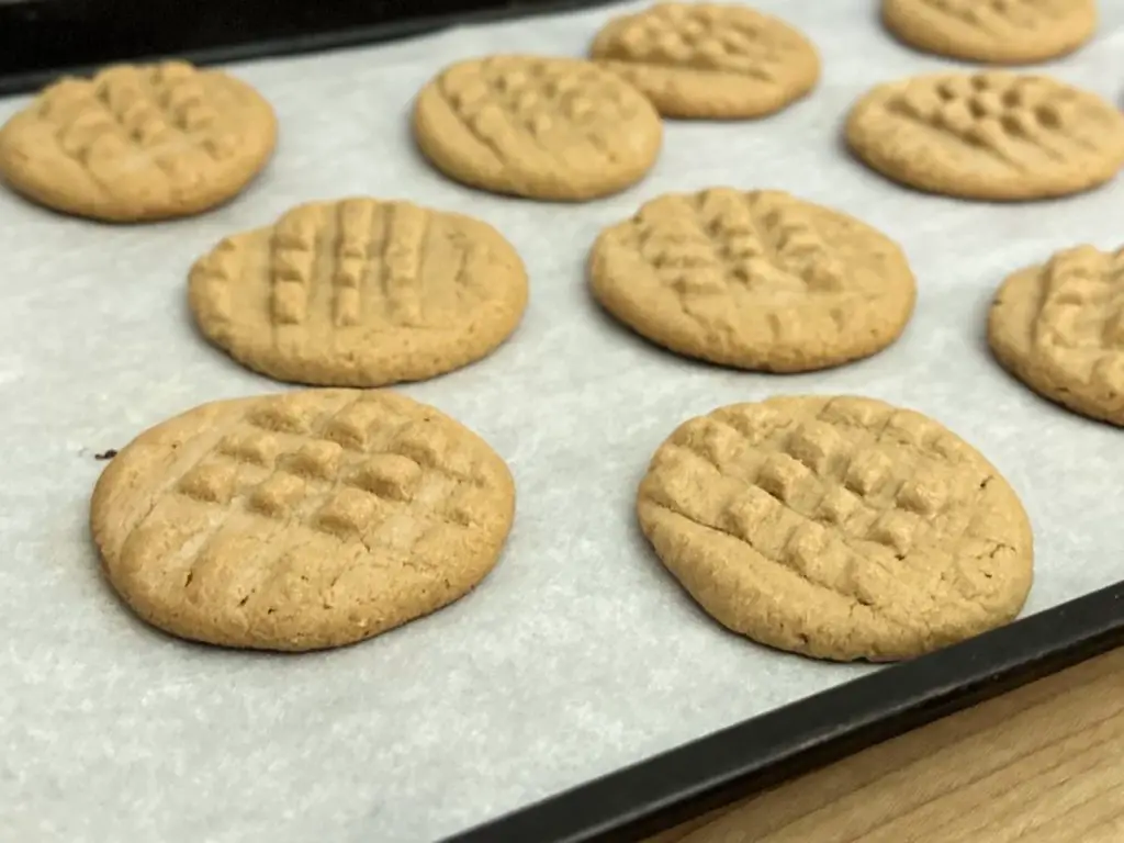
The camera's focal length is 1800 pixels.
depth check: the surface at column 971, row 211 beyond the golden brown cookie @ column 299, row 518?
yes

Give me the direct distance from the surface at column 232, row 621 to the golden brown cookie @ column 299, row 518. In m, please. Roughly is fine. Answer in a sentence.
Taking depth into account, the surface at column 232, row 621 and the golden brown cookie @ column 299, row 518 are 0.02 meters apart.

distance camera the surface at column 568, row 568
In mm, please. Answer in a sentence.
The camera is separated from the surface at column 568, row 568 by 296 millimeters.

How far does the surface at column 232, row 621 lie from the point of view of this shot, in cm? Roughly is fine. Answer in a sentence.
Seen from the camera, the surface at column 232, row 621 lies at a depth of 28 centimeters.

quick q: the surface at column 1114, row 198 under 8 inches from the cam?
no

